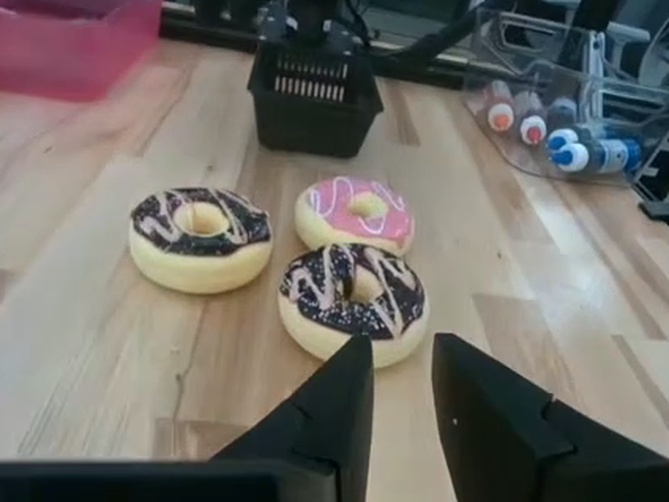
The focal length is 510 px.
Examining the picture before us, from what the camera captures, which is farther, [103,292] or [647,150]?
[647,150]

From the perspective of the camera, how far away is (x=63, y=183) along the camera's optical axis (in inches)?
14.29

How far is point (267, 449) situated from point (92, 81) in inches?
19.10

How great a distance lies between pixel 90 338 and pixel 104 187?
0.485 feet

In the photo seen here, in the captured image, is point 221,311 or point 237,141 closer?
point 221,311

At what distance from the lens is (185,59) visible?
2.020 feet

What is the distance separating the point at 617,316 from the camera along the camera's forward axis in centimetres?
33.9

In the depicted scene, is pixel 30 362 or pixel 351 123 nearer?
pixel 30 362

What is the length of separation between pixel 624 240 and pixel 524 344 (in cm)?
19.9

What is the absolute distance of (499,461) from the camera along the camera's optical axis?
68 mm

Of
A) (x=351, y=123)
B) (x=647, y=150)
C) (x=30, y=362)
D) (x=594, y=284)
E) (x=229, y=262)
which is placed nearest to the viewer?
(x=30, y=362)

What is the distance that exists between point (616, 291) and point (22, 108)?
0.501m

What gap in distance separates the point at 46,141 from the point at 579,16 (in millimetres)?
649

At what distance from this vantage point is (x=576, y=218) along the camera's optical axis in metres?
0.451

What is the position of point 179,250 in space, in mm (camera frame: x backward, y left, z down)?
(-279, 83, 0)

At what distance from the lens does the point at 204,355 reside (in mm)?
259

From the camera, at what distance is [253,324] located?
28.2cm

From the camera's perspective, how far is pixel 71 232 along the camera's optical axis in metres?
0.321

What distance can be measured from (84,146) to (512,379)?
0.412 m

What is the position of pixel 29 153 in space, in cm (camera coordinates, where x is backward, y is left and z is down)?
(-38.8, 22.5, -7.1)

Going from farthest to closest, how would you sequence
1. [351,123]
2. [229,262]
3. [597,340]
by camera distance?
[351,123] → [597,340] → [229,262]

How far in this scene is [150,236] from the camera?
283 mm

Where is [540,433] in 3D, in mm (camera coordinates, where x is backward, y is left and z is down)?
(-62, -26, 23)
